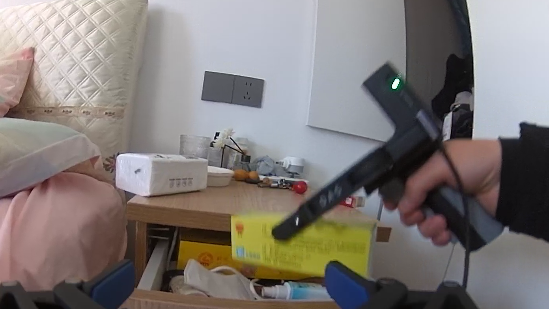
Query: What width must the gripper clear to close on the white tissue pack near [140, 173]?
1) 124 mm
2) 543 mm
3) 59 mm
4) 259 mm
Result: 3
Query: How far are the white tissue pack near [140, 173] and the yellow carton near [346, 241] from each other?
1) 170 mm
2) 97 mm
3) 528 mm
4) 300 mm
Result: 4
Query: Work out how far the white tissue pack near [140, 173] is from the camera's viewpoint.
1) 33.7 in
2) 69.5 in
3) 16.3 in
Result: 3
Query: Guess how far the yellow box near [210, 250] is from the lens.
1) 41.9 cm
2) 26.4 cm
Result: 1
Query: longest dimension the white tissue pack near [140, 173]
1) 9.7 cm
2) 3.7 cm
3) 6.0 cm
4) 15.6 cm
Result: 4
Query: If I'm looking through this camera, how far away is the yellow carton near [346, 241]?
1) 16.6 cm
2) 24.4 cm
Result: 2
